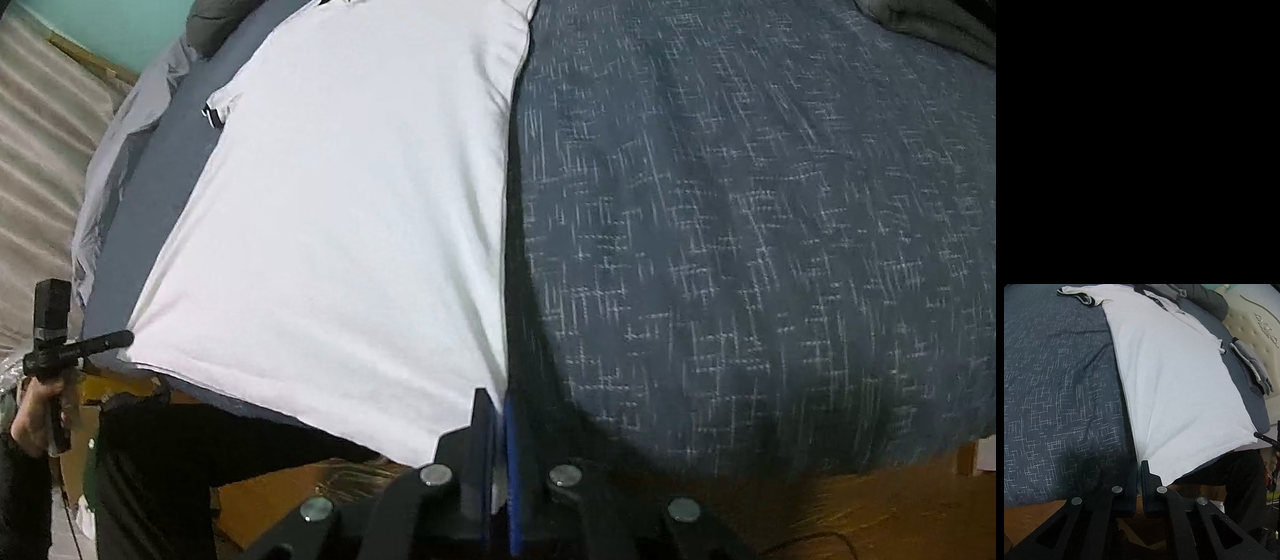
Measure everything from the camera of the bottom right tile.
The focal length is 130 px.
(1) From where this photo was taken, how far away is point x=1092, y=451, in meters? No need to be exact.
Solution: 0.14 meters
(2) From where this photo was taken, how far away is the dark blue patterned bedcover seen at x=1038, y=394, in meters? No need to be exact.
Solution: 0.13 meters
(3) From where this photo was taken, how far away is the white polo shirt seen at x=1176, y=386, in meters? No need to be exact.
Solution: 0.23 meters
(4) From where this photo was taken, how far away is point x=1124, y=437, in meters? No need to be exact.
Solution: 0.17 meters
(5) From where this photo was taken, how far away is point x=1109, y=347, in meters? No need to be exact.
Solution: 0.20 meters
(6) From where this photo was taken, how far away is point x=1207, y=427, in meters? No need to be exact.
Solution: 0.24 meters
